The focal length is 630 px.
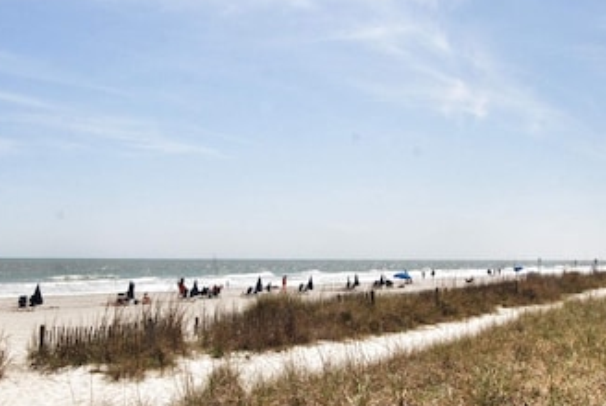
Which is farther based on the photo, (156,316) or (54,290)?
(54,290)

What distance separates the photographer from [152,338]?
11179 millimetres

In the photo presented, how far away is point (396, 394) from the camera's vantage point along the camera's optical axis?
6.74 m

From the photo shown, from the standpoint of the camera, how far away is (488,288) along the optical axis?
26.6 metres

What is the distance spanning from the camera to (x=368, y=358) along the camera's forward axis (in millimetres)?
10238

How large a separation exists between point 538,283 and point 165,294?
63.8 ft

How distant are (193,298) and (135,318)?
16854 millimetres

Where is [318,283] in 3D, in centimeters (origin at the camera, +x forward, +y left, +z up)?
(5532, -125, -723)

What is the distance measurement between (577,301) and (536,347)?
1241 centimetres

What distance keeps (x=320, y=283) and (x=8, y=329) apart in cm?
4012

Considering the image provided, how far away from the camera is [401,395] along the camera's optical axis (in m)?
6.60

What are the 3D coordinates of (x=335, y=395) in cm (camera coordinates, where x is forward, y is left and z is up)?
(664, -33, -207)

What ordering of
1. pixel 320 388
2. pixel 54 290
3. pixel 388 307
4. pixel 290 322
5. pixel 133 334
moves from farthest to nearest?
pixel 54 290 > pixel 388 307 > pixel 290 322 > pixel 133 334 > pixel 320 388

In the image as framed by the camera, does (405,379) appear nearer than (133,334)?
Yes

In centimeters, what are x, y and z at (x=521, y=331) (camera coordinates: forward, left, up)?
(1258, -421, -254)

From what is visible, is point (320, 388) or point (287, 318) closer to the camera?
point (320, 388)

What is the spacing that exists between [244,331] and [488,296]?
535 inches

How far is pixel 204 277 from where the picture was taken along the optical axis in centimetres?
7079

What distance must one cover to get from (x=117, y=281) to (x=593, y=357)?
166ft

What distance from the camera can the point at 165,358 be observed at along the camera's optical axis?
418 inches

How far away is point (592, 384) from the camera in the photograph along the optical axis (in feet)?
22.9

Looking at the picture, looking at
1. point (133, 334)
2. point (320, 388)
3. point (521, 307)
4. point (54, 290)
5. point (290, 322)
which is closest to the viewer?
point (320, 388)

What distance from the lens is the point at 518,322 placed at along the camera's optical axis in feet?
48.3
